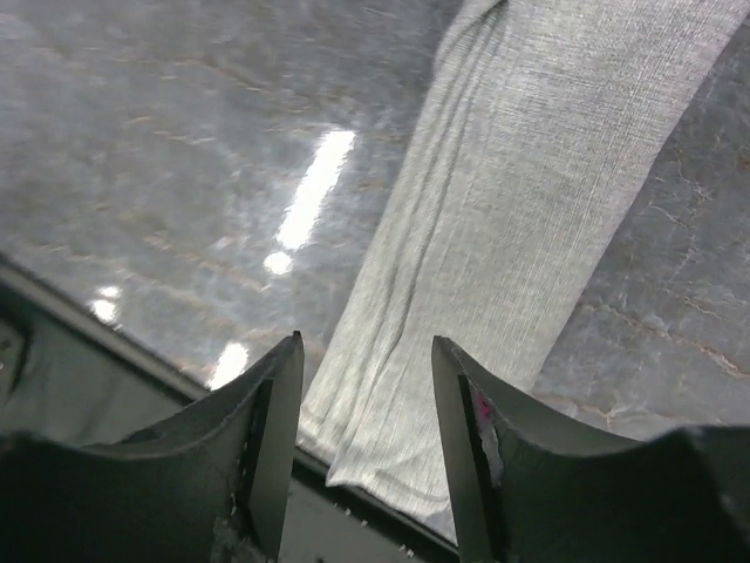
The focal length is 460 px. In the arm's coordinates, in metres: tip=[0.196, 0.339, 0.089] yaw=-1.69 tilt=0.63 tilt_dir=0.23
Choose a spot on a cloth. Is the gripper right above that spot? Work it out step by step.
Cloth: pixel (556, 102)
Where the gripper would land: (401, 291)
Gap right in the picture ≈ 0.058 m
Gap up in the picture ≈ 0.078 m
Picture right, in the arm's axes = (cos(yaw), sin(yaw)) = (cos(-1.69), sin(-1.69)) = (-0.119, -0.993)
Picture up, in the arm's axes = (-sin(yaw), cos(yaw)) = (0.993, -0.119)
Move = gap right × picture right + gap up × picture up = 0.058 × (-0.119, -0.993) + 0.078 × (0.993, -0.119) = (0.071, -0.067) m
Goal = tip + move = (0.196, 0.339) + (0.071, -0.067) = (0.267, 0.272) m
Length of the move = √(0.071² + (-0.067)²) = 0.098 m
Lined up (within 0.02 m)? 0.098 ≥ 0.02, so no
